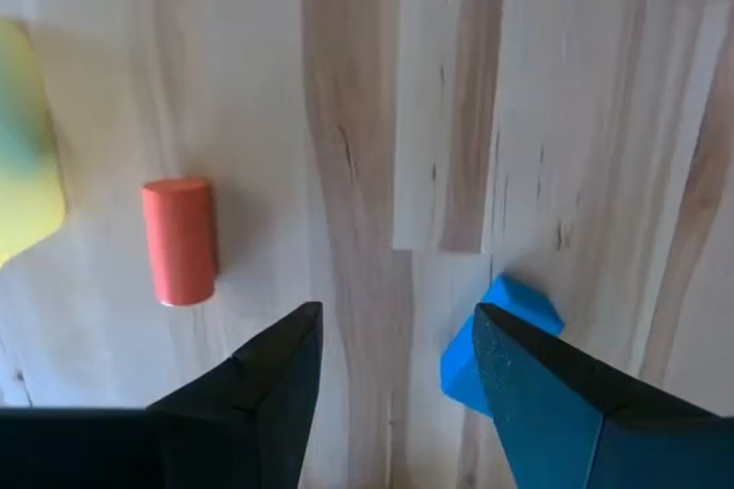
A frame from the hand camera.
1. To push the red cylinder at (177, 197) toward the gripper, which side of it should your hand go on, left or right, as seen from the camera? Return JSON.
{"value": "left"}
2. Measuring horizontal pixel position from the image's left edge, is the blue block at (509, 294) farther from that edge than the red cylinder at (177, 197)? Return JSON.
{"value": "yes"}
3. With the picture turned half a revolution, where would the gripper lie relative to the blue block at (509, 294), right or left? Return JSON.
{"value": "right"}
